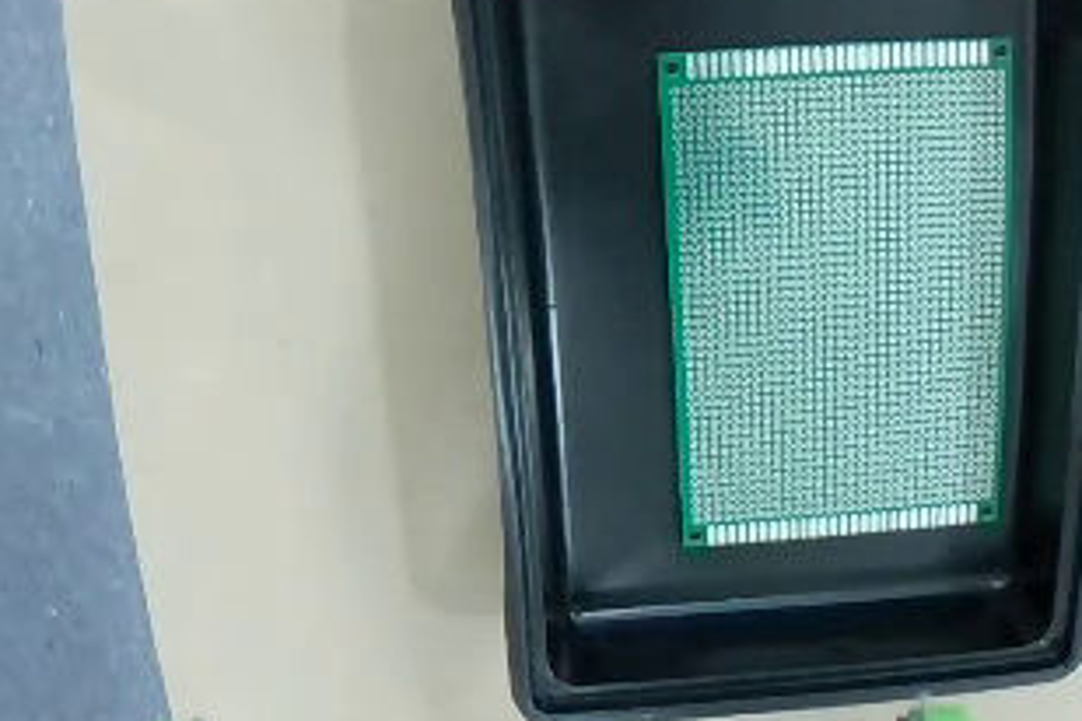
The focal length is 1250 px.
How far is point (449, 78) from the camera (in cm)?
26.7
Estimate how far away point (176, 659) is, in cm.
32.1
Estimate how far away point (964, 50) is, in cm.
26.0
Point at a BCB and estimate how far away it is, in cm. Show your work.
Location: (838, 288)
Edge pixels: (669, 301), (1012, 283)
Size in the image = sqrt((1012 - 669)^2 + (301 - 283)^2) = 343 px
Real size: about 8.1 cm
Distance = focal length * real size / size in the image = 1250 * 8.1 / 343 = 29.5 cm
